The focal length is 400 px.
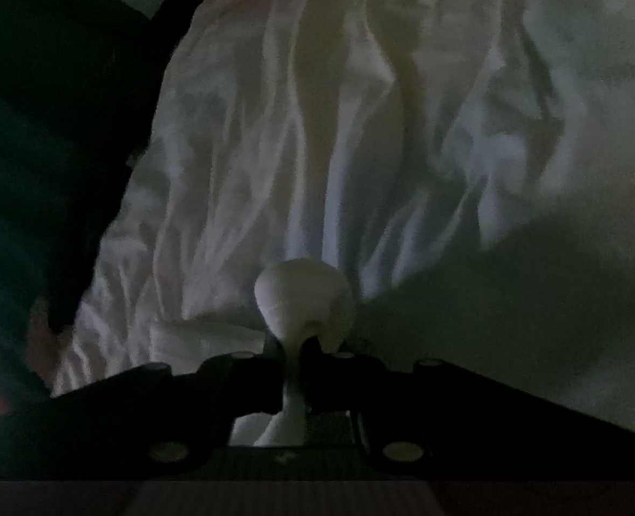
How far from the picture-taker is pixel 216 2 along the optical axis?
55.6 cm

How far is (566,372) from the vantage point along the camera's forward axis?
4.87 inches

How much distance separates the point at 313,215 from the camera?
0.256m

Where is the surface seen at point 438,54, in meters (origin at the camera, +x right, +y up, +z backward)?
(0.081, 0.132, -0.231)

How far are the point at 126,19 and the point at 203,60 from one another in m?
1.437

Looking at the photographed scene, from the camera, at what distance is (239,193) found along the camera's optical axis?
33.6 centimetres

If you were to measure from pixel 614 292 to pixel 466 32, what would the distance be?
18.8 cm

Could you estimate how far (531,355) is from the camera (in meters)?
0.137

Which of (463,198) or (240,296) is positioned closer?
(463,198)

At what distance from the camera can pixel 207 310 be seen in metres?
0.301

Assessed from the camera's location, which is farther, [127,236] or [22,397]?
[22,397]

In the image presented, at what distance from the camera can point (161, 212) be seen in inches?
17.17

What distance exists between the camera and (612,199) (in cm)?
12.7

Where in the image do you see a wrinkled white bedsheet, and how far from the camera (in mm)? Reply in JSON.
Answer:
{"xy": [388, 122], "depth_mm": 238}

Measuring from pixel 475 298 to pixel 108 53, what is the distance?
1822mm

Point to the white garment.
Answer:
[302, 296]

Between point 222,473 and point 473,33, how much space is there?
264mm

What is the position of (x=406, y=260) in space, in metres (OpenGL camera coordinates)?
(0.044, -0.002, -0.193)

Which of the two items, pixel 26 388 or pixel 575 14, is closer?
pixel 575 14
